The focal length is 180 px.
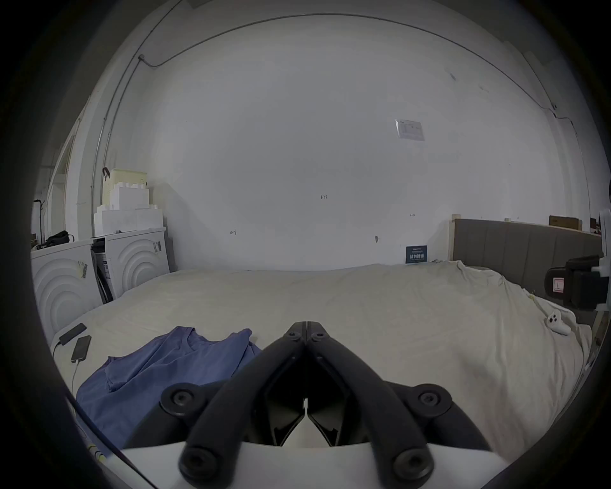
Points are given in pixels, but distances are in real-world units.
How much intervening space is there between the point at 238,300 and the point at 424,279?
0.864 meters

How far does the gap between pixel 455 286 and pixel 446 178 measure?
875 millimetres

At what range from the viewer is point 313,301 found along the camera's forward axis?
0.660 m

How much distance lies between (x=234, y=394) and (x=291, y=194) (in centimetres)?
115.5

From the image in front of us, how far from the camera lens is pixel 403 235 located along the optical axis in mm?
1107

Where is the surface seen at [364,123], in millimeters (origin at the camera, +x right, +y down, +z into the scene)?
(397, -836, 1016)

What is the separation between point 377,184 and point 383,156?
0.207 metres

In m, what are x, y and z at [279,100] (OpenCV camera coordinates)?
(-0.198, -1.061, 1.033)

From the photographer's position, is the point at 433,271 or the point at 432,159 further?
the point at 432,159

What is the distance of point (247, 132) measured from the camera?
1091mm

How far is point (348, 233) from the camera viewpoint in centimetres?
113.8

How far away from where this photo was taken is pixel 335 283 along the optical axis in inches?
32.99

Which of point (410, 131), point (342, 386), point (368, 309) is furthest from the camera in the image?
point (410, 131)

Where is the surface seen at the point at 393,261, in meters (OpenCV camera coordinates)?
(0.594, 0.114, 1.138)

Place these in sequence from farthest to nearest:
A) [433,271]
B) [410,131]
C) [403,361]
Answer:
[410,131] > [433,271] > [403,361]

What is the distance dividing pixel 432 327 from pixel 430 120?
1435 millimetres

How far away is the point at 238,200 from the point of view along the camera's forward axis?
1.168 meters

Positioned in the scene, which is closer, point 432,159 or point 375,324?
point 375,324

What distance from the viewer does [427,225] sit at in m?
1.081

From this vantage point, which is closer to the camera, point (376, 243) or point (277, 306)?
point (277, 306)

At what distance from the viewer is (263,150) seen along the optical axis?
1104 millimetres

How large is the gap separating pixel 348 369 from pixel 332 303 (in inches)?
23.78

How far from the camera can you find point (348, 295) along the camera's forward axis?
2.270 ft
